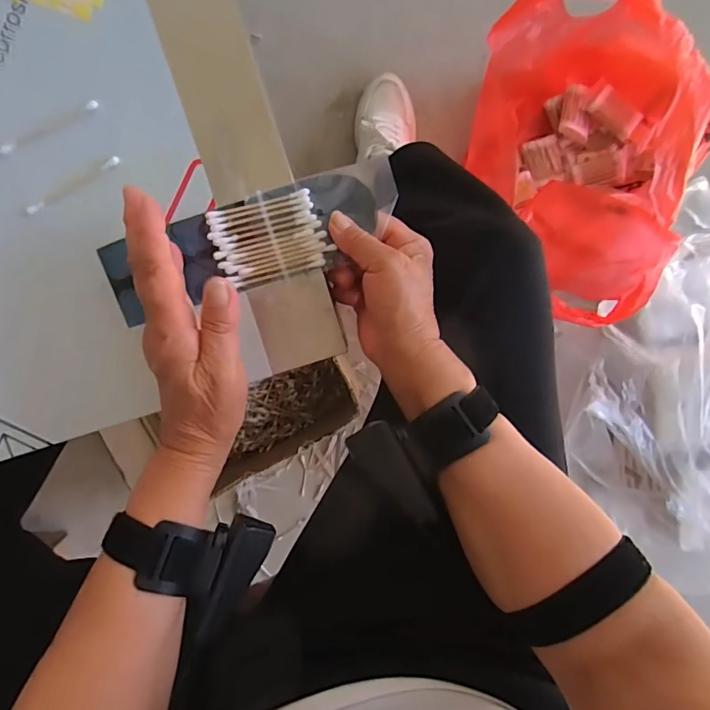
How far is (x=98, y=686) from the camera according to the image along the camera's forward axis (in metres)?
0.236

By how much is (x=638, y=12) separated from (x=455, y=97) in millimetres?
281

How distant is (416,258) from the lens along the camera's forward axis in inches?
12.25

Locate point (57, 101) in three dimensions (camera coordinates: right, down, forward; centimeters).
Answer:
(-20.1, -17.1, 30.9)

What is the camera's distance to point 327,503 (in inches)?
14.15

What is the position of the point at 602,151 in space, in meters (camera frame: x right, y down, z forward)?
(0.379, -0.313, 0.695)

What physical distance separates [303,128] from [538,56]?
1.174ft

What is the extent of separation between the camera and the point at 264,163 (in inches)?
12.72

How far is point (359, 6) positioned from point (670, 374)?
0.748 meters

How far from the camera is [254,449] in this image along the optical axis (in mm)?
761

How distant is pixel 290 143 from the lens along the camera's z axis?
717 mm

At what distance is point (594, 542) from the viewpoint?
0.842 ft

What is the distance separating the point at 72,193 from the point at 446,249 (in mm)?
269

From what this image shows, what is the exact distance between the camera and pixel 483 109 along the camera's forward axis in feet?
2.121

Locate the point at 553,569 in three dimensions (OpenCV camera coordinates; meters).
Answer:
(0.107, 0.115, 0.256)

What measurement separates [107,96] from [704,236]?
2.456 ft

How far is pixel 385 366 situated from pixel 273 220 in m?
0.128

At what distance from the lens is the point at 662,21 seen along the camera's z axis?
53.3 cm

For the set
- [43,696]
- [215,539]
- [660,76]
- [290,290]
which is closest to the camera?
[43,696]

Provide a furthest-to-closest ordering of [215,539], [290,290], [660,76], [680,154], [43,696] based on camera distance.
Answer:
[660,76] → [680,154] → [290,290] → [215,539] → [43,696]

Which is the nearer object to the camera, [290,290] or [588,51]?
[290,290]

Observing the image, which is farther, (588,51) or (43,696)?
(588,51)

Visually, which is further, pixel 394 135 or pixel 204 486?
pixel 394 135
